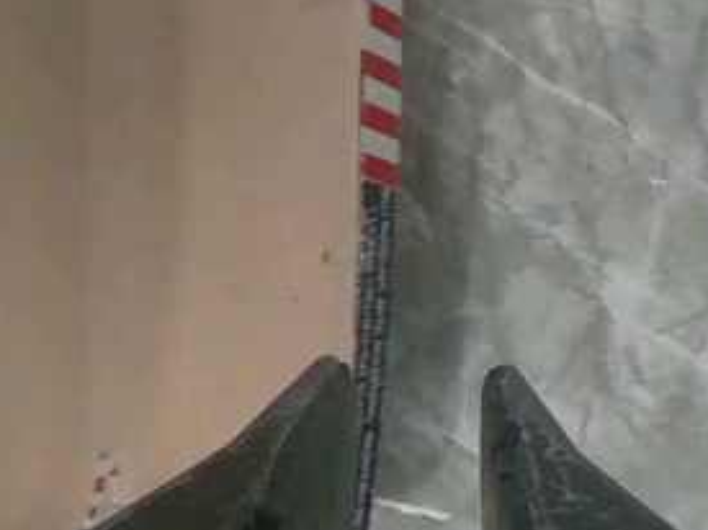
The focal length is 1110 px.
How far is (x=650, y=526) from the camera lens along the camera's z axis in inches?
3.45

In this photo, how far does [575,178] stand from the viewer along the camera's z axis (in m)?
0.206

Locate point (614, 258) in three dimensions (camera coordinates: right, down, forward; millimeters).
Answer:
(50, -1, 207)

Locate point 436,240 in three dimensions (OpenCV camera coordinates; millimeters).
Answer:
(17, -5, 216)

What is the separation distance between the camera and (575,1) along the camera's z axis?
0.198 m

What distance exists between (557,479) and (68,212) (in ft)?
0.468

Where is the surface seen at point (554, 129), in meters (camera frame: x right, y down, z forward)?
(0.038, -0.025, 0.205)

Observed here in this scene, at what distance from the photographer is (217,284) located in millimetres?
226

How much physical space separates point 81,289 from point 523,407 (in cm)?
12.7

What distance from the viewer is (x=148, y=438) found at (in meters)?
0.237

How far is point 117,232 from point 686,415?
4.62 inches

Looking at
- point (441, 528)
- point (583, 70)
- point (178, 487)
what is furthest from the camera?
point (441, 528)

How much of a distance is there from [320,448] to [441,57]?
0.110 meters

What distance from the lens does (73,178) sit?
218mm

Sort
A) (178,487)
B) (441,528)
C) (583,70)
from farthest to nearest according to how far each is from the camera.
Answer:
(441,528) → (583,70) → (178,487)

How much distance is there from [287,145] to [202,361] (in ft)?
0.166

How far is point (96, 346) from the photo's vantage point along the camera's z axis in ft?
0.754

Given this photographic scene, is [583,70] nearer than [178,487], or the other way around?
[178,487]

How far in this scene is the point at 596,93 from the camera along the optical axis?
20.1 cm

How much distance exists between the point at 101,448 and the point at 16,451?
0.89 inches

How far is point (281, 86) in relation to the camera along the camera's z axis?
208 mm
